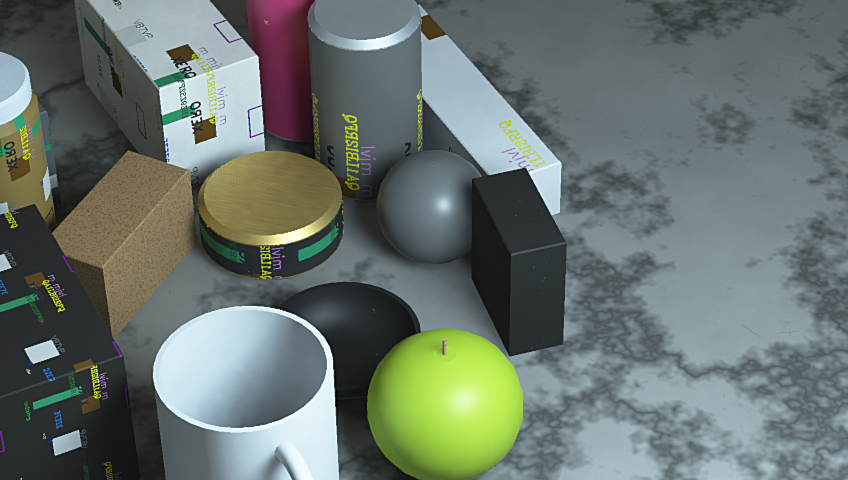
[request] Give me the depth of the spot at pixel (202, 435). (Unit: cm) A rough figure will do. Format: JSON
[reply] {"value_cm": 117}
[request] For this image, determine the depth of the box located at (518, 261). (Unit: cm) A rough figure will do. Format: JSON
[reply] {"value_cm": 129}
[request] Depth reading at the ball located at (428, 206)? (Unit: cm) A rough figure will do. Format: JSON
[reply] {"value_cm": 135}
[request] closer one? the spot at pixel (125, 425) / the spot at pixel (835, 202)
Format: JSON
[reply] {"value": "spot at pixel (125, 425)"}
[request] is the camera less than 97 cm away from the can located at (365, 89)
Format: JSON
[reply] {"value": false}
